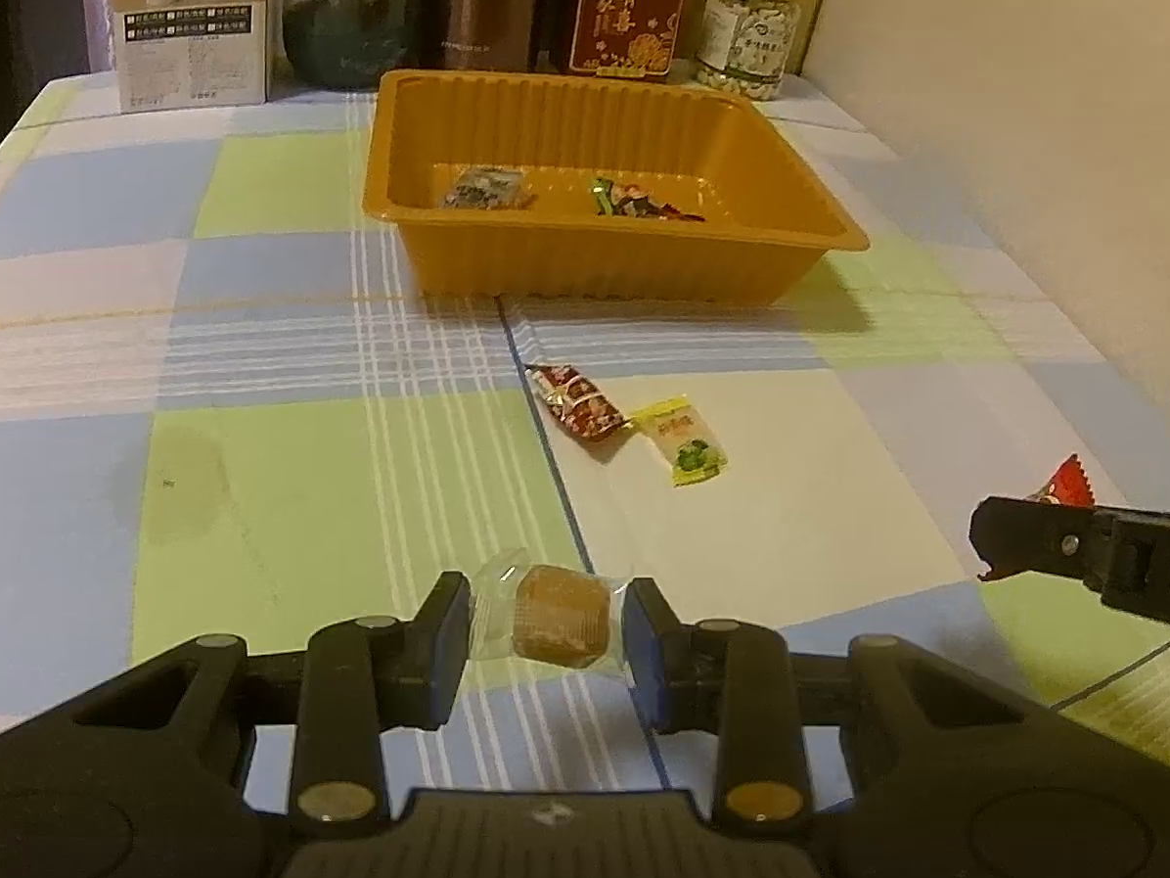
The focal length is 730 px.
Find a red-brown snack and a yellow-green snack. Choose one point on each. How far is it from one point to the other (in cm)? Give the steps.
Red-brown snack: at (578, 405), depth ≈ 31.7 cm
Yellow-green snack: at (684, 444), depth ≈ 31.4 cm
Gap in the image plane ≈ 4.9 cm
Depth gap = 31.7 - 31.4 = 0.3 cm
Straight-line distance = sqrt(gap in the image plane^2 + depth gap^2) = sqrt(4.9^2 + 0.3^2) = 4.9 cm
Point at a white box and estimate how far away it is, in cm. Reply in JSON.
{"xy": [195, 2], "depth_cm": 46.0}
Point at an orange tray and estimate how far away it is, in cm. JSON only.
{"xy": [806, 188], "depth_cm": 41.8}
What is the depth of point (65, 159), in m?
0.446
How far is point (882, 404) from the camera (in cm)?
37.5
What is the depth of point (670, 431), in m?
0.321
